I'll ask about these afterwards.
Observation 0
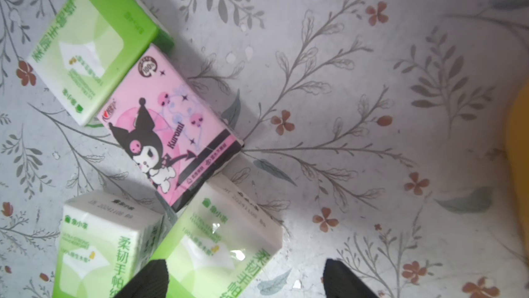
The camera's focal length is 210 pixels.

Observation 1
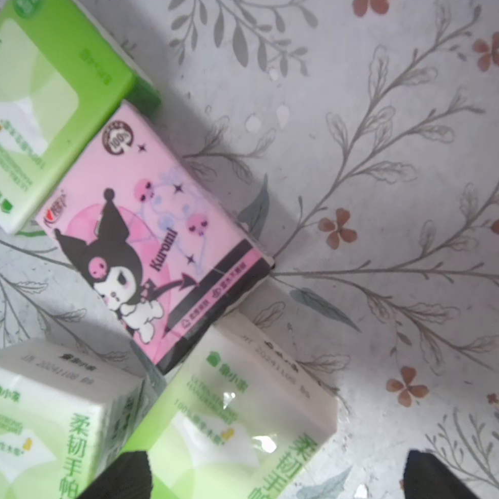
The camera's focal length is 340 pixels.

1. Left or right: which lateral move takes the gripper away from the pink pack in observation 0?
right
